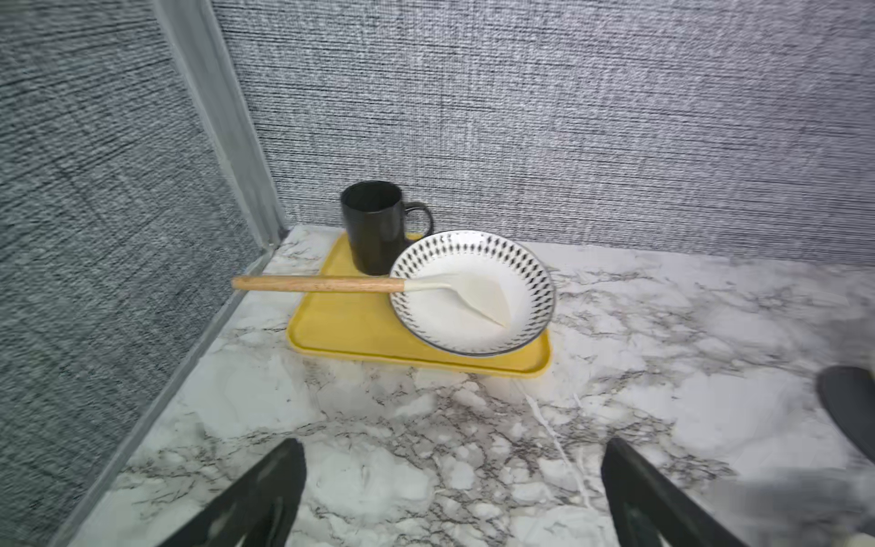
- How far must the arm move sideways so the gripper is aligned with the yellow tray at column 360, row 326? Measure in metres.
= 0.102 to the left
- how far till the fingertips are even with the yellow tray at column 360, row 326
Measure in metres. Number only.
= 0.235
